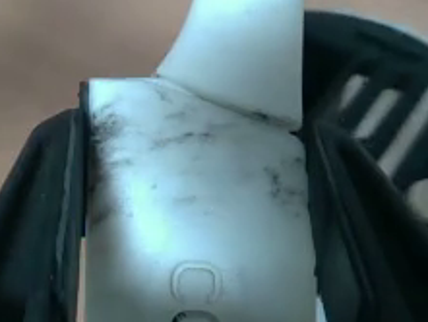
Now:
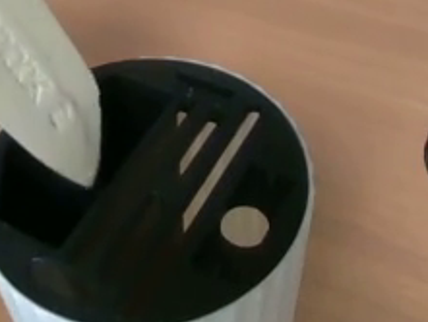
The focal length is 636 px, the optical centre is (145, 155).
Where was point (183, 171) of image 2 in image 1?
[364, 135]
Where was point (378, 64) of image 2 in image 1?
out of view
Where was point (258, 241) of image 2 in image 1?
out of view
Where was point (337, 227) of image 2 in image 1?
out of view
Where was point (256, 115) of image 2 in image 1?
out of view
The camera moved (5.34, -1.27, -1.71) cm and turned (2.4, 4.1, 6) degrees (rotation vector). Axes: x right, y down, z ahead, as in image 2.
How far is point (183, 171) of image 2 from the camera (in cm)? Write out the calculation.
Same point in image 1: (364, 135)
Lens distortion: small
Without the rotation = (364, 135) rotated by (-2.4, -4.1, -6) degrees = (312, 142)
Parallax in x = 312 − 183 = 129 px
Pixels from centre = 312 − 145 = 167 px
Depth = (focal length × move right − pixels from centre × move ahead) ÷ parallax = (636 × 5.34 − 167 × (-1.71)) ÷ 129 = (3396.24 − (-285.57)) ÷ 129 = 3681.81 ÷ 129 = 28.5 cm
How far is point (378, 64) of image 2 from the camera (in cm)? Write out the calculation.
Same point in image 1: out of view, so can't triangulate
Estimated depth ≈ 60.1 cm
